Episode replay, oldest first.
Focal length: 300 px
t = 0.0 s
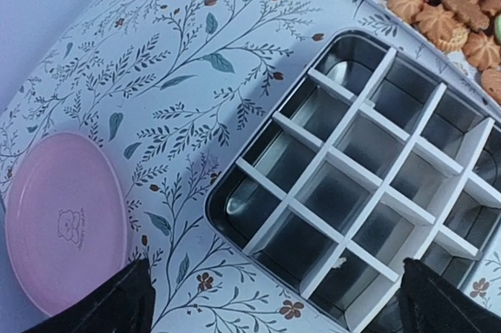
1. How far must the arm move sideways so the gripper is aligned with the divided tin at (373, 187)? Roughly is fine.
Roughly 67 millimeters right.
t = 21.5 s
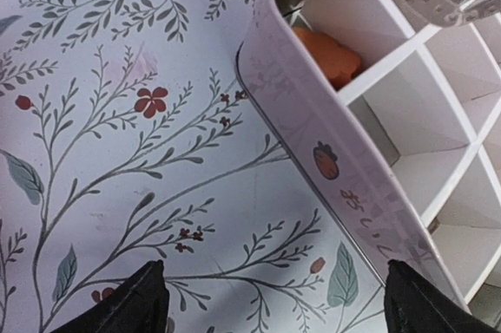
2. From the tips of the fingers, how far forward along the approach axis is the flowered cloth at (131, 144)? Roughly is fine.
36 millimeters forward.
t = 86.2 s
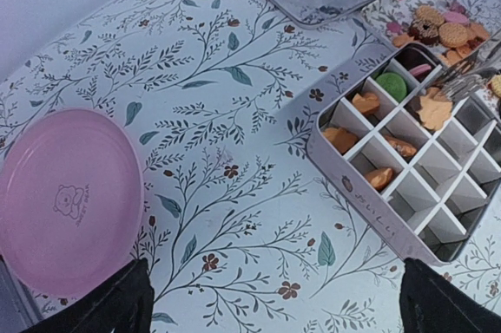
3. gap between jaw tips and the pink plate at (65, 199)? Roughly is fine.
I estimate 274 millimeters.
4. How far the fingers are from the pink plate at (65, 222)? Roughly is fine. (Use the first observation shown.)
Distance is 280 millimeters.
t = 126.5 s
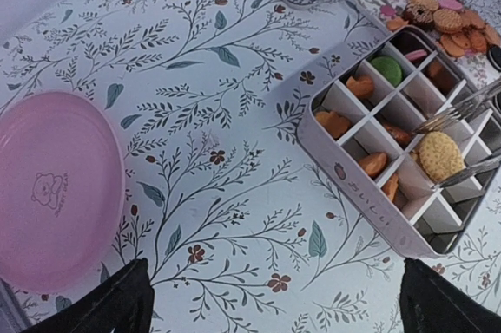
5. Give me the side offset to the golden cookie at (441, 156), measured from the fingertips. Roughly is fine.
Probably 144 millimeters right.
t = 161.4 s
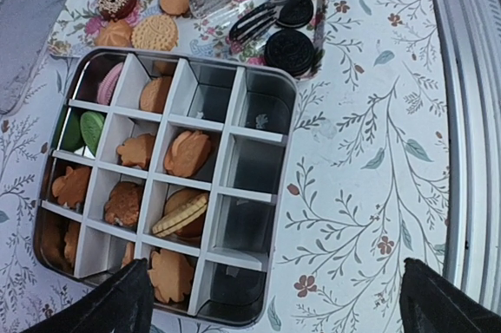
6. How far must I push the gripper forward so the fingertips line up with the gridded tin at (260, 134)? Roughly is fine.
Roughly 118 millimeters ahead of the tips.
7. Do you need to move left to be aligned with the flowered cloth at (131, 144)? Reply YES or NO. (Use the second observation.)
YES.
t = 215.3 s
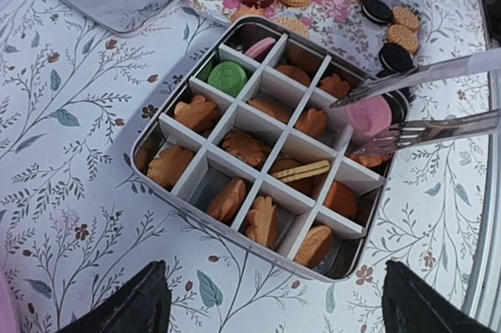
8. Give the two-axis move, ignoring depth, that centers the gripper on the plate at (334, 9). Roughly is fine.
About 78 millimeters right and 75 millimeters up.
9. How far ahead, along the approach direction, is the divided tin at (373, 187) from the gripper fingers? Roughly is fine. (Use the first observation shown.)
Approx. 95 millimeters.
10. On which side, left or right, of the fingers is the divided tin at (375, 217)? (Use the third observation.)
Right, judging by the image.
